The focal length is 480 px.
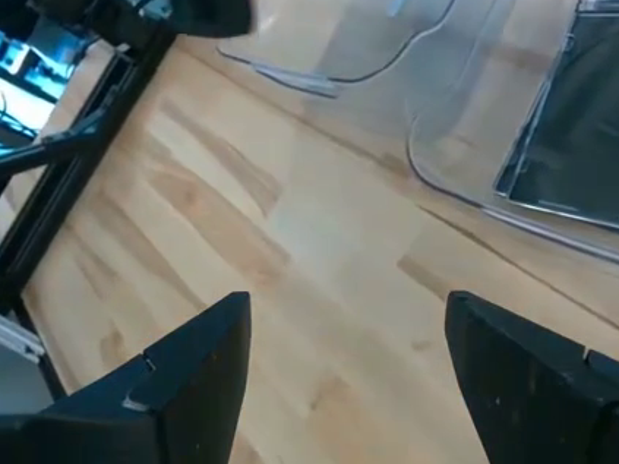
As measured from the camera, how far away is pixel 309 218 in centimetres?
39.1

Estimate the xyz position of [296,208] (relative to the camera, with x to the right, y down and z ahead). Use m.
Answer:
(-0.011, -0.020, 0.402)

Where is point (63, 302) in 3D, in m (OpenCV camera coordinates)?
(-0.285, 0.082, 0.551)

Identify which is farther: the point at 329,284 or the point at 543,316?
the point at 329,284

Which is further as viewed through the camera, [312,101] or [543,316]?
[312,101]

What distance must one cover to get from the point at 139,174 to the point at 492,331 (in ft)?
1.680

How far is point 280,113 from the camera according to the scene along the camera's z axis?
0.444m

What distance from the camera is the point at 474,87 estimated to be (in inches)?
13.58

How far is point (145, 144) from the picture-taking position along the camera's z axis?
545 mm

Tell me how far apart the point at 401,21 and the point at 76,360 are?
46.7cm

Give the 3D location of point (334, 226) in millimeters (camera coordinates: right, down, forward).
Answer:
(20, -5, 377)

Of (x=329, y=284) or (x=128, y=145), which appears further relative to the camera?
(x=128, y=145)

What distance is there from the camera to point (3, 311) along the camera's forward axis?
597 mm

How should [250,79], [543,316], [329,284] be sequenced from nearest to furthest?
[543,316]
[329,284]
[250,79]

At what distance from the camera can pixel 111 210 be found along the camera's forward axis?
0.547 meters

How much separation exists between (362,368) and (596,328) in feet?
0.483

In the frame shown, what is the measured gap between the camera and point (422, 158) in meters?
0.352

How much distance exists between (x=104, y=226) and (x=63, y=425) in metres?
0.553

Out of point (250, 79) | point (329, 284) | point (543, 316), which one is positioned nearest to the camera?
point (543, 316)

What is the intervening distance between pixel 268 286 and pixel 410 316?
0.126 meters

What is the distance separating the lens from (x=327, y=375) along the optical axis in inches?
13.50

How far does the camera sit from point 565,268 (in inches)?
10.99

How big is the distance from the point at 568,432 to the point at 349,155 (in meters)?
0.337
